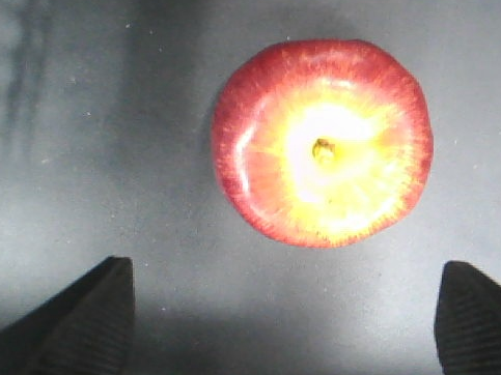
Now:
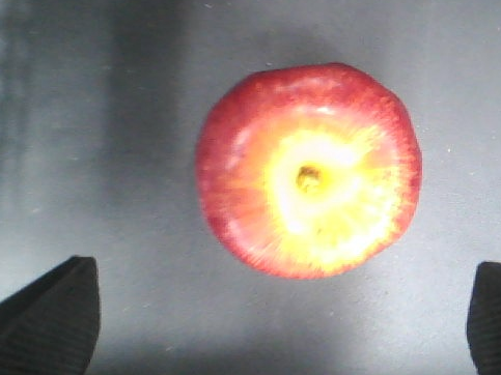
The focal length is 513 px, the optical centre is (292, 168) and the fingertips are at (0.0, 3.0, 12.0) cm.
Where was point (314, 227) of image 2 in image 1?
[325, 197]
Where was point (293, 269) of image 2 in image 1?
[300, 236]
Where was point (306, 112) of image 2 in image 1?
[329, 84]
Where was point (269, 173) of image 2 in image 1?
[287, 141]
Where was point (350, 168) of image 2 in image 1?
[365, 143]
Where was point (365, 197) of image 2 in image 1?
[377, 172]
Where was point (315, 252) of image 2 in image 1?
[324, 221]
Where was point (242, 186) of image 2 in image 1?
[259, 151]
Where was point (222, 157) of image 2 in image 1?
[242, 121]
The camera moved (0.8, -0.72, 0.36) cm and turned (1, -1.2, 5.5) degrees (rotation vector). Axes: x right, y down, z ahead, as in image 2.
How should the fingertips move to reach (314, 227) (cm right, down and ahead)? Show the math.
Match in image 1: (325, 197)
Lens distortion: small
Without the rotation = (325, 197) rotated by (-1, 1.2, -5.5) degrees = (339, 202)
Disparity in x = 339 − 314 = 25 px
Pixels from centre = 339 − 292 = 47 px
Depth = (focal length × move right − pixels from centre × move ahead) / disparity = (513 × 0.8 − 47 × 0.36) / 25 = (410.4 − 16.92) / 25 = 393.48 / 25 = 15.7 cm
Right of the camera = (x − centre x) × depth / focal length = (314 − 292) × 15.7 / 513 = 0.7 cm
Down from the camera = (y − centre y) × depth / focal length = (227 − 168) × 15.7 / 513 = 1.8 cm
Offset = (right, down, depth) − fingertips = (0.7, 1.8, 15.7) − (0.0, 3.0, 12.0) = (0.7, -1.2, 3.7) cm
Between the fingers? no
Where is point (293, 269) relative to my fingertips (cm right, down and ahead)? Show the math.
Match in image 1: (300, 236)
Lens distortion: small
Without the rotation = (300, 236) rotated by (-1, 1.2, -5.5) degrees = (318, 244)
Disparity in x = 318 − 293 = 25 px
Pixels from centre = 318 − 292 = 26 px
Depth = (focal length × move right − pixels from centre × move ahead) / disparity = (513 × 0.8 − 26 × 0.36) / 25 = (410.4 − 9.36) / 25 = 401.04 / 25 = 16.0 cm
Right of the camera = (x − centre x) × depth / focal length = (293 − 292) × 16.0 / 513 = 0.0 cm
Down from the camera = (y − centre y) × depth / focal length = (269 − 168) × 16.0 / 513 = 3.2 cm
Offset = (right, down, depth) − fingertips = (0.0, 3.2, 16.0) − (0.0, 3.0, 12.0) = (0.0, 0.2, 4.0) cm
Between the fingers? no
